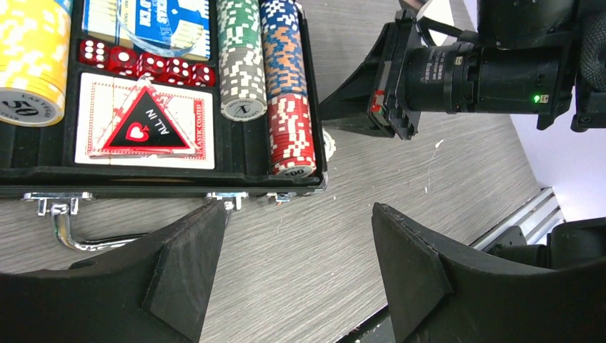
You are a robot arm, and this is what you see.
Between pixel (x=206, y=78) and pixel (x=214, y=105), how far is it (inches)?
0.9 in
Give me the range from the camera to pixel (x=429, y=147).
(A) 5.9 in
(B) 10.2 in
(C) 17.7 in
(C) 17.7 in
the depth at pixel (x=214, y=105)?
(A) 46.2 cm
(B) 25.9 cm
(B) 25.9 cm
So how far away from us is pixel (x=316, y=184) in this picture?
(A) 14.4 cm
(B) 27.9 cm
(B) 27.9 cm
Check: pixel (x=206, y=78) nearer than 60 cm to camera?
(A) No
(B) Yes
(B) Yes
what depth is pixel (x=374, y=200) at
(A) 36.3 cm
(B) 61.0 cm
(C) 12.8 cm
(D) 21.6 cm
(A) 36.3 cm
